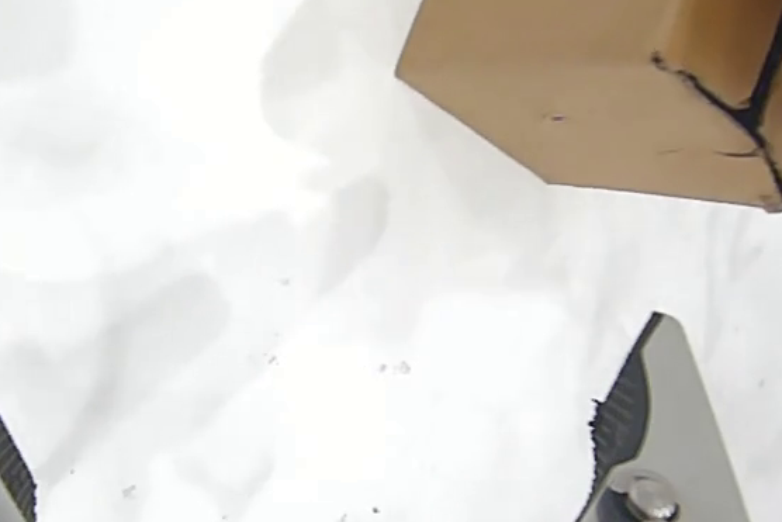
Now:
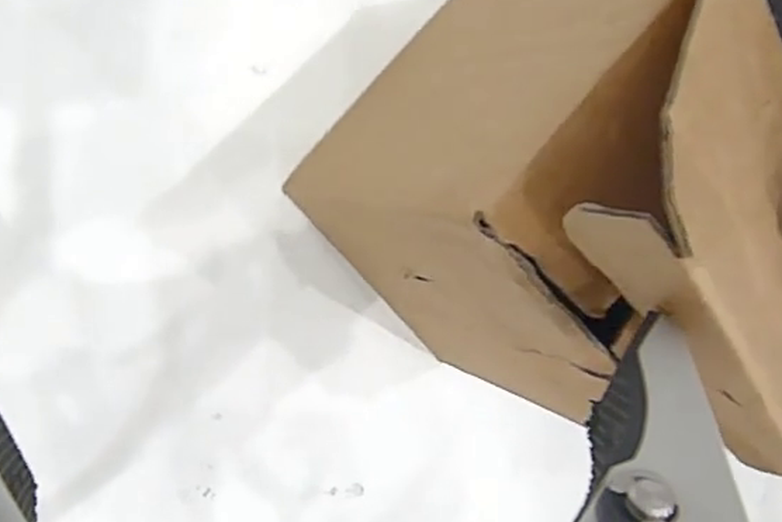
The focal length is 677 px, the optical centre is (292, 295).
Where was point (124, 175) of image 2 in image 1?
[229, 46]
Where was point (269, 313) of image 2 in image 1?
[348, 198]
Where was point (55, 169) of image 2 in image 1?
[167, 33]
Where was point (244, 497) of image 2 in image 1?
[316, 381]
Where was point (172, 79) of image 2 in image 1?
out of view
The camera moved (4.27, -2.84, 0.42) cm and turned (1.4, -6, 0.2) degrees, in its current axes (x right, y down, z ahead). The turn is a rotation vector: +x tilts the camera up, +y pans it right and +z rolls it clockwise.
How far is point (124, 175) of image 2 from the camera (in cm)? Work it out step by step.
Same point in image 1: (229, 46)
Lens distortion: small
With the camera's turn undone = (229, 46) rotated by (-1.4, 6, -0.2) degrees = (299, 66)
Disparity in x = 299 − 124 = 175 px
Pixels from centre = 299 − 292 = 7 px
Depth = (focal length × move right − pixels from centre × move ahead) / disparity = (677 × 4.27 − 7 × 0.42) / 175 = (2890.79 − 2.94) / 175 = 2887.85 / 175 = 16.5 cm
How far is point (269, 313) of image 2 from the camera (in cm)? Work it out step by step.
Same point in image 1: (348, 198)
Lens distortion: small
With the camera's turn undone = (348, 198) rotated by (-1.4, 6, -0.2) degrees = (420, 213)
Disparity in x = 420 − 269 = 151 px
Pixels from centre = 420 − 292 = 128 px
Depth = (focal length × move right − pixels from centre × move ahead) / disparity = (677 × 4.27 − 128 × 0.42) / 151 = (2890.79 − 53.76) / 151 = 2837.03 / 151 = 18.8 cm
